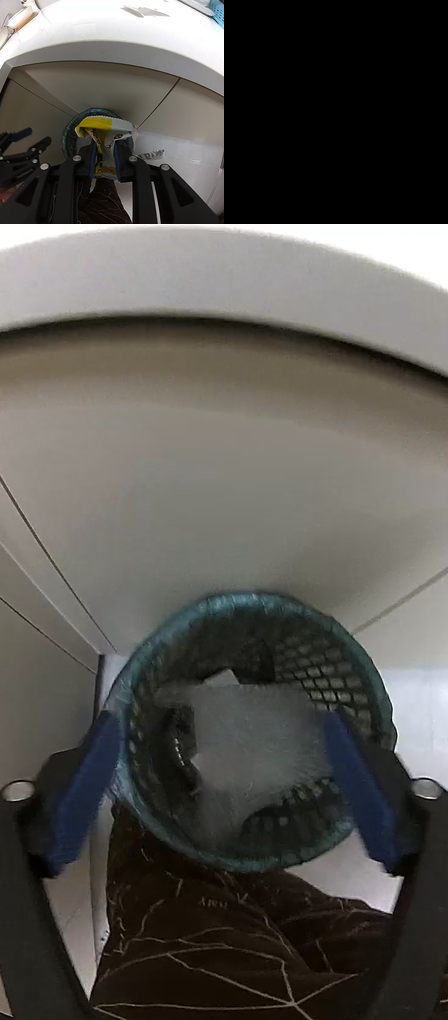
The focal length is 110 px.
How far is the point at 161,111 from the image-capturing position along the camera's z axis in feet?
0.98

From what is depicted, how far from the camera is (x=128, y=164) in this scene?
0.07 m

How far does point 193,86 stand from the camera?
0.14m

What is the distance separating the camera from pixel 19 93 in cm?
25.5

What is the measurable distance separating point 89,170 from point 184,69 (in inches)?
5.60

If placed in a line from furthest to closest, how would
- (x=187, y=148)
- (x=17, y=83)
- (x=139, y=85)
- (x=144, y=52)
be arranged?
(x=187, y=148), (x=17, y=83), (x=139, y=85), (x=144, y=52)

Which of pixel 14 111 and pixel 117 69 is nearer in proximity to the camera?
pixel 117 69

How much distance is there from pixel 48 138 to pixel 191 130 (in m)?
0.53

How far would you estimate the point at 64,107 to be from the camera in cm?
56.0

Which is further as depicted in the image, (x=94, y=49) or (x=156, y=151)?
(x=156, y=151)

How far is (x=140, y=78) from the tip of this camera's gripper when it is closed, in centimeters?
12.6

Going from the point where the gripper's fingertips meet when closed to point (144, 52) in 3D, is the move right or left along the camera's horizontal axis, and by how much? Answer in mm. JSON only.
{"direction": "right", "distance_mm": 43}

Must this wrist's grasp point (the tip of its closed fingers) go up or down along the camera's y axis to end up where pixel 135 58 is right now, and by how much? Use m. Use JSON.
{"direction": "up", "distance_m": 0.100}

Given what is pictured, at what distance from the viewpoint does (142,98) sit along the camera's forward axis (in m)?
0.26

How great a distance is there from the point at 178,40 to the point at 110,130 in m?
0.14

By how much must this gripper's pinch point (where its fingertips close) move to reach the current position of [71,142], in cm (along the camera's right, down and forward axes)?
(-17.1, 9.6, 29.7)

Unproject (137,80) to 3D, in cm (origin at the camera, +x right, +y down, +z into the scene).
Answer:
(4.8, -5.9, 19.2)

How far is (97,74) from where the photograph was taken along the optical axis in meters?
0.20

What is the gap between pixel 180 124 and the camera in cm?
35.7

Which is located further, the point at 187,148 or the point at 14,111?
the point at 187,148

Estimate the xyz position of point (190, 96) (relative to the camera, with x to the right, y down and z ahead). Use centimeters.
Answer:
(16.2, -3.1, 17.5)

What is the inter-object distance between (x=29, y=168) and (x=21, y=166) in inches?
0.49

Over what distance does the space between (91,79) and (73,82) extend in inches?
2.68

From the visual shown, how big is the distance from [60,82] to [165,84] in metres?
0.28

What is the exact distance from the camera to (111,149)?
0.356 feet

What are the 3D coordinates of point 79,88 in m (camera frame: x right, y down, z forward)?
(-0.095, -0.070, 0.298)

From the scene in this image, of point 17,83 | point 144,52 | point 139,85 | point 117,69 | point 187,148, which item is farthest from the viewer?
point 187,148
